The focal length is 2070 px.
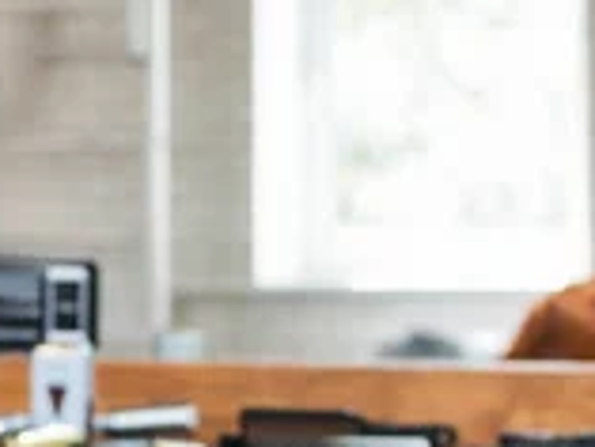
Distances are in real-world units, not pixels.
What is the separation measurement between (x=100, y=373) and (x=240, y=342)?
19cm

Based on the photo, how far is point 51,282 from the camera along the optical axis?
2.76m

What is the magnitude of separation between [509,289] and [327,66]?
1.89 feet

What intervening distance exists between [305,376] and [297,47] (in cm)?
72

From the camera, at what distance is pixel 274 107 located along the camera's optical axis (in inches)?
123

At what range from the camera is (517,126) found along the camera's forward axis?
316 cm

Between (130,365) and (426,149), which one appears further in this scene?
(426,149)

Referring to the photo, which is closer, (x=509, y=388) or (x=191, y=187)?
(x=509, y=388)

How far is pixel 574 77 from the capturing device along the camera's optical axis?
3.11 m

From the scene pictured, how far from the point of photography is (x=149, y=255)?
2908 mm

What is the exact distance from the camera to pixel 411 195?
3.26 metres

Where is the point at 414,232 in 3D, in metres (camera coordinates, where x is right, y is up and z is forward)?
(0.17, -0.01, 3.11)

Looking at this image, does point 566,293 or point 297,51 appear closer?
point 566,293

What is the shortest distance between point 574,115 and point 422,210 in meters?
0.29

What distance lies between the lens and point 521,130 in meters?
3.14

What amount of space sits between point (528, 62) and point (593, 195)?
360mm

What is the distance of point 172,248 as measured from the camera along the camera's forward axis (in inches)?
116

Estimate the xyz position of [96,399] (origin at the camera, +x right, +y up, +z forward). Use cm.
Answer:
(-26, -23, 268)

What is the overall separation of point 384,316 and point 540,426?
1.25 feet

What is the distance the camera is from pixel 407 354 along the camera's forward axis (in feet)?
8.88

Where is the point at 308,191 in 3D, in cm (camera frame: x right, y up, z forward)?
(2, 5, 318)
